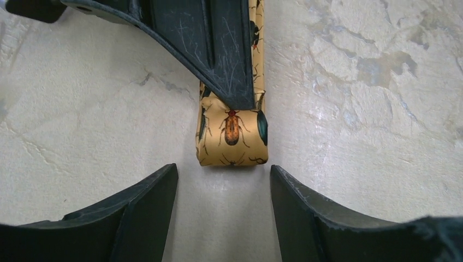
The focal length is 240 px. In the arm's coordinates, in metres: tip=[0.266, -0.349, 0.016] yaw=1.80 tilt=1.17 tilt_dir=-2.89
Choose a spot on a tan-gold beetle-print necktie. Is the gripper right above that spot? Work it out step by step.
Tan-gold beetle-print necktie: at (230, 129)
Where the gripper would land: (222, 170)
Offset right in the picture: about 0.006 m
Offset up in the picture: about 0.018 m
Picture right, in the arm's axes = (cos(yaw), sin(yaw)) = (cos(1.80), sin(1.80)) = (-0.227, 0.974)
Picture up, in the arm's axes = (-sin(yaw), cos(yaw)) = (-0.974, -0.227)
Move = offset right * picture right + offset up * picture up = 0.006 * (-0.227, 0.974) + 0.018 * (-0.974, -0.227) = (-0.019, 0.002) m
New position = tip + move = (0.266, -0.349) + (-0.019, 0.002) = (0.247, -0.347) m
Length of the move = sqrt((-0.019)^2 + 0.002^2) = 0.019 m
Lined up (within 0.02 m)? 0.019 < 0.02, so yes
